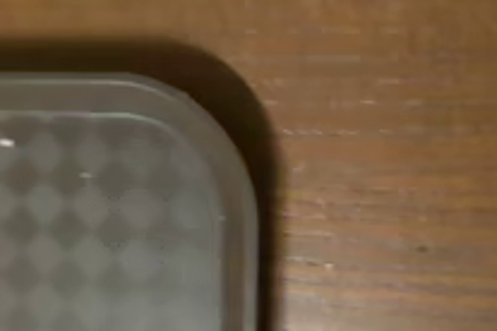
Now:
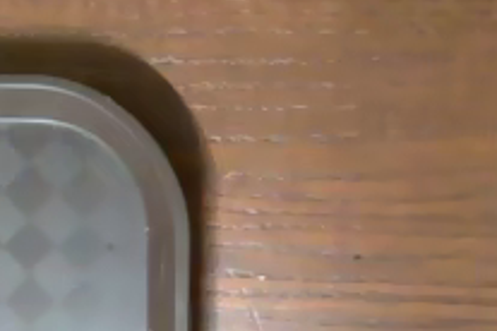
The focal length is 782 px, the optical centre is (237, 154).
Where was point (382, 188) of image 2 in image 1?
[448, 182]
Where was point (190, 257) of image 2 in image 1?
[262, 246]
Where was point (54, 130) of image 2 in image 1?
[137, 124]
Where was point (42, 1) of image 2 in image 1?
[128, 6]
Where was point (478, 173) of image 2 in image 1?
out of view
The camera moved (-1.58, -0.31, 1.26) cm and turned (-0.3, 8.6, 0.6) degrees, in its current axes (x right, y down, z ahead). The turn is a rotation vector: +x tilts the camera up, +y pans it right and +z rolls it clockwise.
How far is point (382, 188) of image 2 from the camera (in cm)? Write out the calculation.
Match in image 1: (448, 182)
Lens distortion: small
Without the rotation = (448, 182) rotated by (0.3, -8.6, -0.6) degrees = (326, 176)
Shift in x = 326 - 382 = -56 px
Pixels from centre = 326 - 237 = 89 px
Depth = (focal length × move right - pixels from centre × move ahead) / shift = (782 × (-1.58) - 89 × 1.26) / (-56) = (-1235.56 - 112.14) / (-56) = -1347.7 / (-56) = 24.1 cm
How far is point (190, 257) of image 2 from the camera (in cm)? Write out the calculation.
Match in image 1: (262, 246)
Lens distortion: small
Without the rotation = (262, 246) rotated by (0.3, -8.6, -0.6) degrees = (145, 243)
Shift in x = 145 - 190 = -45 px
Pixels from centre = 145 - 237 = -92 px
Depth = (focal length × move right - pixels from centre × move ahead) / shift = (782 × (-1.58) - (-92) × 1.26) / (-45) = (-1235.56 - (-115.92)) / (-45) = -1119.64 / (-45) = 24.9 cm
